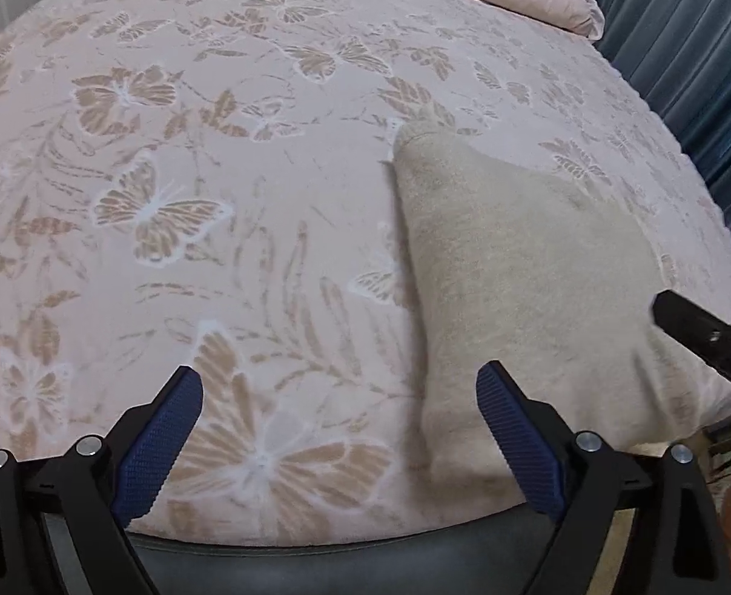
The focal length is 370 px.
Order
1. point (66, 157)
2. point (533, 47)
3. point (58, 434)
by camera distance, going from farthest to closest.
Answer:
point (533, 47)
point (66, 157)
point (58, 434)

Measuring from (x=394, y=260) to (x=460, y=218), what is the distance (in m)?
0.062

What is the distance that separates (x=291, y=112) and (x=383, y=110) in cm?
10.6

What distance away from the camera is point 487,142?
40.9 cm

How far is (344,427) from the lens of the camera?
0.720 feet

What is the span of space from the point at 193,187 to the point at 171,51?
25.5 centimetres

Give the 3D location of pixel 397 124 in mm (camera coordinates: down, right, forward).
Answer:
(-187, 37, 374)

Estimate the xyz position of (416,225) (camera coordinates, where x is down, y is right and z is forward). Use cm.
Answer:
(-5.2, 3.7, 26.7)

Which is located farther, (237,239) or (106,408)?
(237,239)

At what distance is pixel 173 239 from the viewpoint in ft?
0.790

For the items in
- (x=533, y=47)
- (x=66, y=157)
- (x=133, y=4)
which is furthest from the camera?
(x=533, y=47)

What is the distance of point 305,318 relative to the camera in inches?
9.56

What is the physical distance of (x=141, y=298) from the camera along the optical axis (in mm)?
214

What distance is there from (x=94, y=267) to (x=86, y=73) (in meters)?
0.296

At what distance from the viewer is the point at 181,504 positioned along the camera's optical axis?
0.177 meters

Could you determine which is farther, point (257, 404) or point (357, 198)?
point (357, 198)

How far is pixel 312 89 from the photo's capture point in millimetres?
369

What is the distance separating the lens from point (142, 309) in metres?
0.211

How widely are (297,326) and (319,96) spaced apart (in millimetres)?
269

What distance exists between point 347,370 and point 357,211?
13.3cm

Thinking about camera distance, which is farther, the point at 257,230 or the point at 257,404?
the point at 257,230

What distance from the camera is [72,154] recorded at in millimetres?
244

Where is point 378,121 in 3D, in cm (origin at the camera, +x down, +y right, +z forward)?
(-18.7, 1.6, 36.8)
